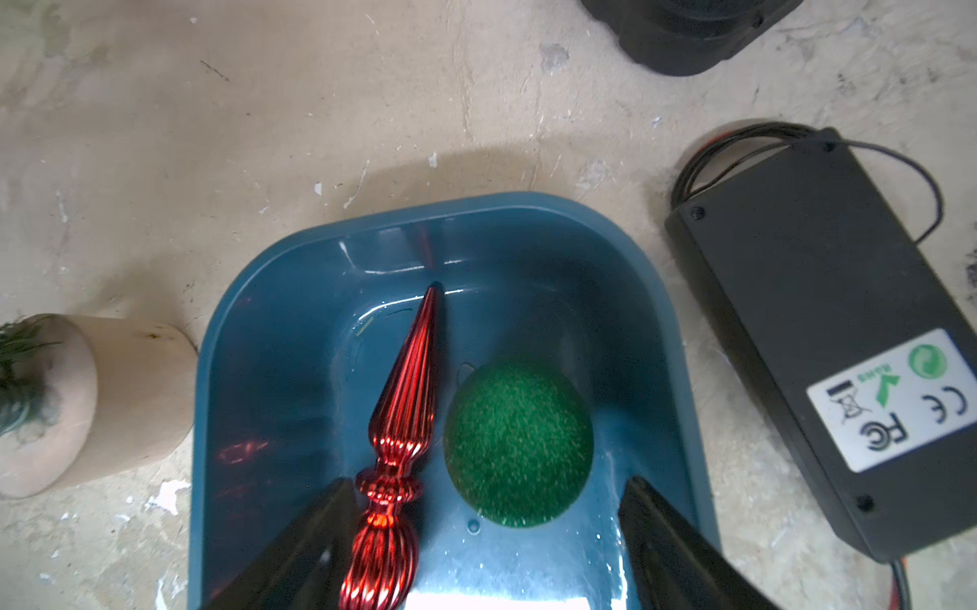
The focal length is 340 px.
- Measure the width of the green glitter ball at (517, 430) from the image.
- 0.053 m
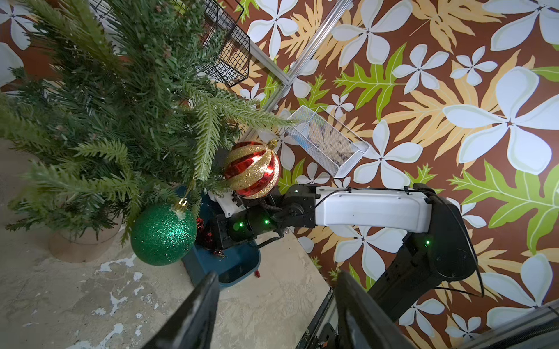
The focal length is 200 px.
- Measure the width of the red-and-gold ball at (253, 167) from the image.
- 0.070 m
